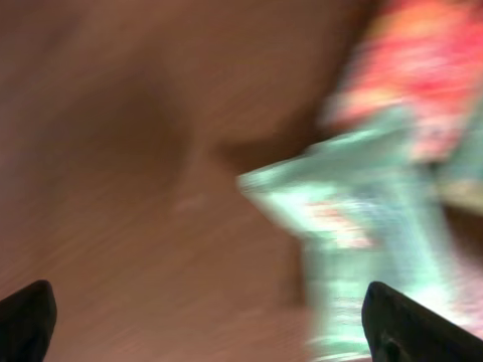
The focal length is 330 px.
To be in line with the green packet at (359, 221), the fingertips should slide 8.6 centimeters to the right.
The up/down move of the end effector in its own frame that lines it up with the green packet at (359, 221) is 2.6 centimeters down.
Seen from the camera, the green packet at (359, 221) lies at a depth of 18.3 centimeters.
